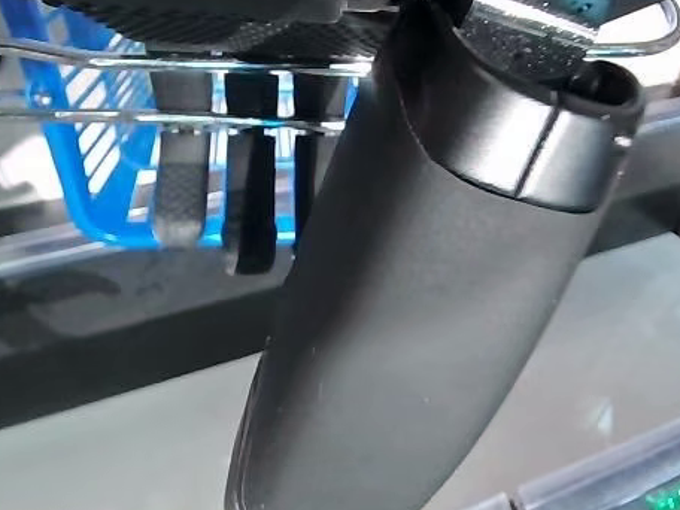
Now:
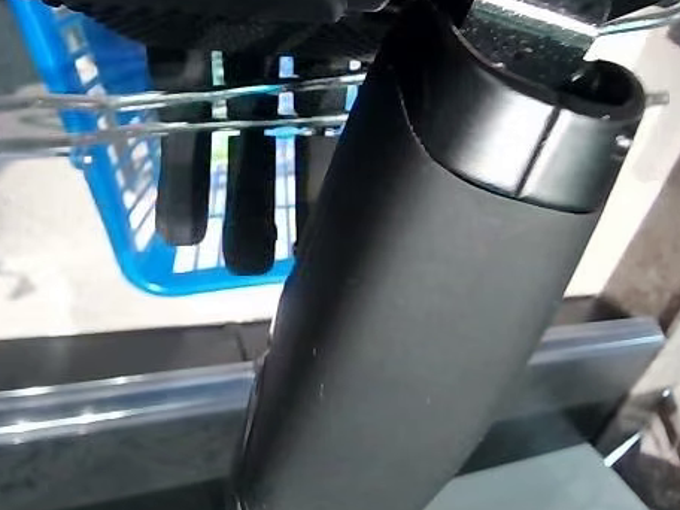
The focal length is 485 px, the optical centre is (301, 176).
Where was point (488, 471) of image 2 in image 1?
hidden
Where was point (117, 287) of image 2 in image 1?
hidden
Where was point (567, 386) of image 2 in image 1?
[639, 168]
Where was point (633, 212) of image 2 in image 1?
out of view
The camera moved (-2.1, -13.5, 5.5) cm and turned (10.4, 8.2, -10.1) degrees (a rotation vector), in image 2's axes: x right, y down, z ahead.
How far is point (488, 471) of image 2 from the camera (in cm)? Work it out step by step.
Same point in image 1: hidden, so can't triangulate
Estimated depth ≈ 95.1 cm
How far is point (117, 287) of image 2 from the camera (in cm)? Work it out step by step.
Same point in image 1: hidden, so can't triangulate
Estimated depth ≈ 66.3 cm
